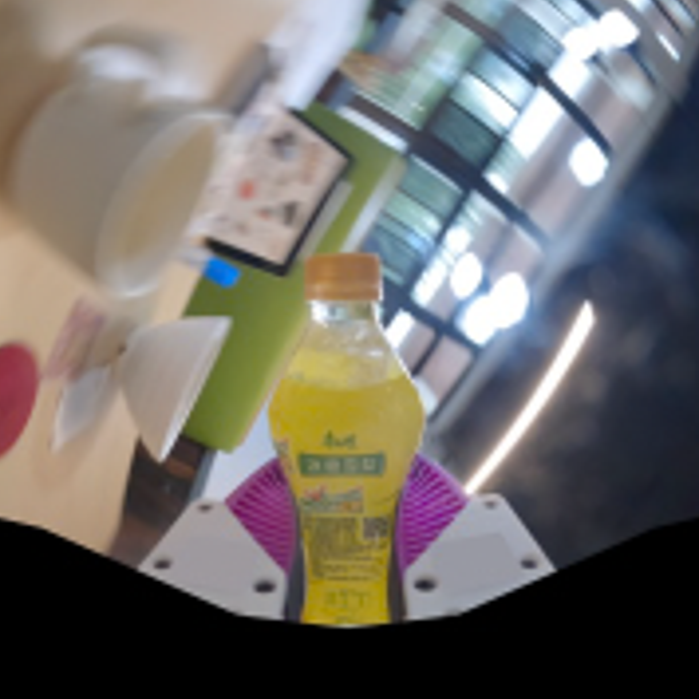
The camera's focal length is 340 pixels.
In camera coordinates, the surface at (495, 140) has a depth of 2.52 metres.
The vector from the surface at (637, 262) to the surface at (290, 341) has a length of 2.46 metres.
Taking depth into account, the surface at (420, 325) and the surface at (495, 140) are 1.93 metres apart.
The surface at (515, 116) appears at a camera distance of 2.41 metres.
The depth of the surface at (92, 424) is 0.35 metres.
In camera coordinates, the surface at (420, 325) has a depth of 3.25 metres.
The front-to-back separation from the surface at (290, 341) back to the surface at (637, 262) is 0.55 metres.
The distance between the lens and the surface at (499, 69) is 2.18 metres.
